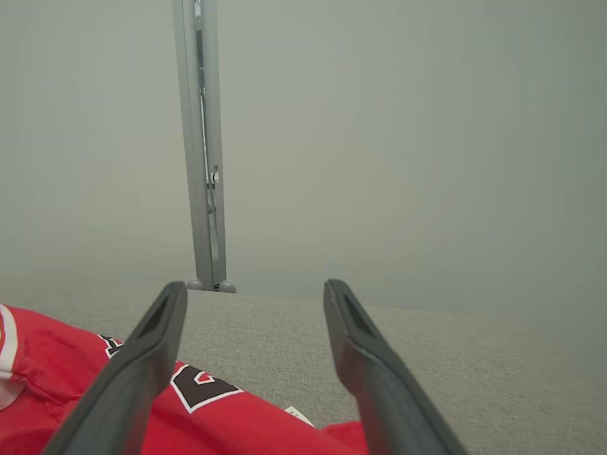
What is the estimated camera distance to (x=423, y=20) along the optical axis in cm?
58.5

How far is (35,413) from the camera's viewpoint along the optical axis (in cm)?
20.2

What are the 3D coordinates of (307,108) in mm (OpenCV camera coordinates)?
(4, -212, 634)

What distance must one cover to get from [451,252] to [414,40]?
370mm

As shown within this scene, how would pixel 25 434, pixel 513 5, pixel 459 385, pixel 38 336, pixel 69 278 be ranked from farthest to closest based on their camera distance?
pixel 69 278 → pixel 513 5 → pixel 459 385 → pixel 38 336 → pixel 25 434

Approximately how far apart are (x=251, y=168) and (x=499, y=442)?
1.834 feet

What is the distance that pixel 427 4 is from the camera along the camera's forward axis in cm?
57.8

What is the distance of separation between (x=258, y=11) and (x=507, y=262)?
62.8cm

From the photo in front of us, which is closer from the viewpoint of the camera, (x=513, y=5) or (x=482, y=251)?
(x=513, y=5)

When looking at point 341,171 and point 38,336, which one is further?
point 341,171

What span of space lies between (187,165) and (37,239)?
447 millimetres

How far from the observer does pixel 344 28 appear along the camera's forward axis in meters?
0.596

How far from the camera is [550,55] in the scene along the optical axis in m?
0.584

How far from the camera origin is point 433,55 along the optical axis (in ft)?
1.959

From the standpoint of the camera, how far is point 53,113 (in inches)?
25.63

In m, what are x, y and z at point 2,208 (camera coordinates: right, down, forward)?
(-0.727, -0.052, 0.721)

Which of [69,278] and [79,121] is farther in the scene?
[69,278]

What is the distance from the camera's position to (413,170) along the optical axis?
2.125 ft

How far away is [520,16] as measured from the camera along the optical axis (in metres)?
0.573

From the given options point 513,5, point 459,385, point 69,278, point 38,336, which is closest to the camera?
point 38,336

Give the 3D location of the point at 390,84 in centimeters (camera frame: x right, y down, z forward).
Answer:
(14.1, -23.6, 61.4)

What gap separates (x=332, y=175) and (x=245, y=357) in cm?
42.8

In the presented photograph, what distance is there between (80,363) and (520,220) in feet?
2.308
